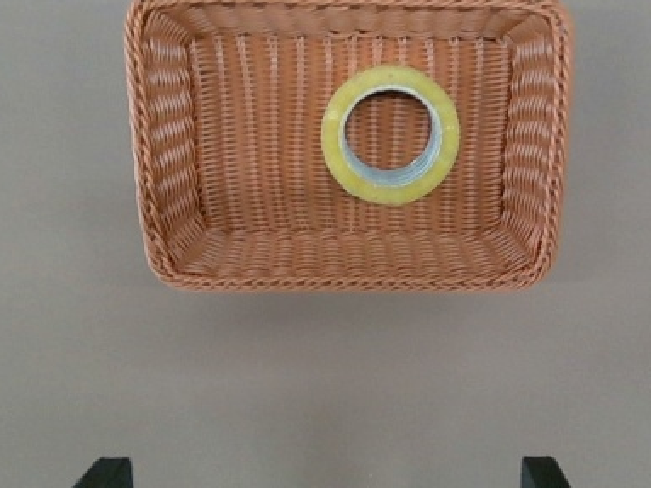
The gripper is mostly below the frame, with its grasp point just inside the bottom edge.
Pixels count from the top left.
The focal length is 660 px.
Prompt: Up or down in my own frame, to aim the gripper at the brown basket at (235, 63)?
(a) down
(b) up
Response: b

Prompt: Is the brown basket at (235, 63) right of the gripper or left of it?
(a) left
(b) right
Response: a

